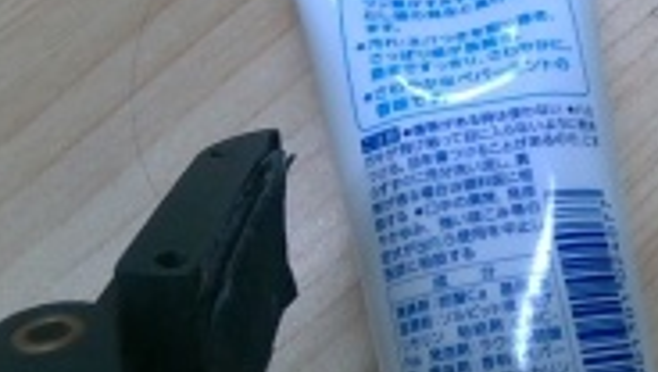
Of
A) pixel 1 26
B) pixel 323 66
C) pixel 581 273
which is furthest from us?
pixel 1 26

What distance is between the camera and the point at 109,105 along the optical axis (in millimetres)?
162

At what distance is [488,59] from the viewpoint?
0.130 meters

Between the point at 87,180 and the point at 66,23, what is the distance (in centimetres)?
3.4

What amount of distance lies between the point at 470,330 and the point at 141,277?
2.31 inches

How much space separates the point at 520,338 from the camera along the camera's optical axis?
0.368ft

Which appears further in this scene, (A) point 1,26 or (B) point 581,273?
(A) point 1,26

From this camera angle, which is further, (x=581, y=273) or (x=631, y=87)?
(x=631, y=87)

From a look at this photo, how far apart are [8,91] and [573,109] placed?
0.114 meters

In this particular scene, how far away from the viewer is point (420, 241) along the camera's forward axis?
121 mm

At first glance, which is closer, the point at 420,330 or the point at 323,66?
the point at 420,330

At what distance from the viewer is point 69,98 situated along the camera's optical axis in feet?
0.536

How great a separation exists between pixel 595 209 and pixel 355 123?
42 millimetres

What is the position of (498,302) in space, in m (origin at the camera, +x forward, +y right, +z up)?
(0.114, 0.025, -0.017)

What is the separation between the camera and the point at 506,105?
0.125m

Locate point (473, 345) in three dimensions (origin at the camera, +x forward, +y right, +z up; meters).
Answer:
(0.113, 0.021, -0.023)

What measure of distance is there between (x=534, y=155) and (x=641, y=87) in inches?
1.61

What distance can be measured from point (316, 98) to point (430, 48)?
0.030 metres

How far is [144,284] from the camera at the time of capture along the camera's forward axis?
7.1 cm

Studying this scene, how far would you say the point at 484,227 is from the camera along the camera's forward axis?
0.388 feet

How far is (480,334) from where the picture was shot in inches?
4.47

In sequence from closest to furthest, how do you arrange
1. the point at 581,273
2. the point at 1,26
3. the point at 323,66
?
the point at 581,273 → the point at 323,66 → the point at 1,26

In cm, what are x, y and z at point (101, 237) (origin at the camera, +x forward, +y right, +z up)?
(15.8, -4.4, -1.0)
